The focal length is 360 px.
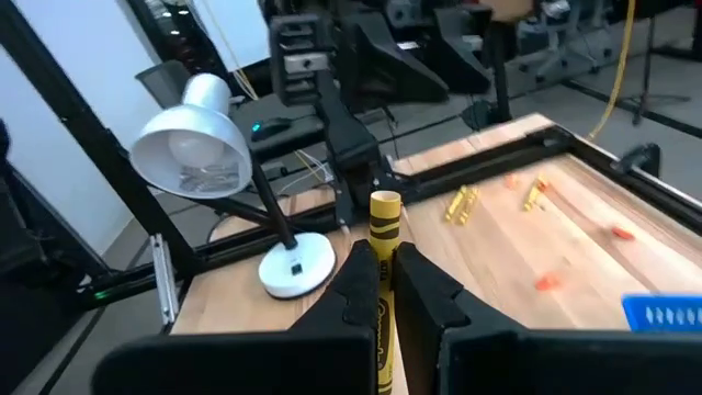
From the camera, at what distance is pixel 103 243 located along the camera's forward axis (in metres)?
2.586

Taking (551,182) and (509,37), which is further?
(509,37)

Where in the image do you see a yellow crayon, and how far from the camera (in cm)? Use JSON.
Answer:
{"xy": [383, 237], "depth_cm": 10.3}

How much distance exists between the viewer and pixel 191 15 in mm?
2958

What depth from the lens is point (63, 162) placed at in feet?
7.724

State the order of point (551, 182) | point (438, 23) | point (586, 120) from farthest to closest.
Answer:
1. point (586, 120)
2. point (551, 182)
3. point (438, 23)

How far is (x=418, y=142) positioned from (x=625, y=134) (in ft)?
4.125

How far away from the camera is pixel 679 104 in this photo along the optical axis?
2067 mm

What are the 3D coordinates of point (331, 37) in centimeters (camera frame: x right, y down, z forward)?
(-1.8, -10.7, 23.8)

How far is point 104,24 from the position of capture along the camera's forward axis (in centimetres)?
267.8

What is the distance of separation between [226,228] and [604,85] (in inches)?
111.28

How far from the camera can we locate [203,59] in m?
3.147

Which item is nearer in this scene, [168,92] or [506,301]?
[506,301]

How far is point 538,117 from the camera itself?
0.739 m

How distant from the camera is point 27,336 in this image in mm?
1899

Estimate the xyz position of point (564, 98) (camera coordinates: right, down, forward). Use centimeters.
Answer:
(149.6, -71.4, 255.7)

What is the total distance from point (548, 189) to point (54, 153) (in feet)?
9.508

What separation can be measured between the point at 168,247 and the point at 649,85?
9.799 feet
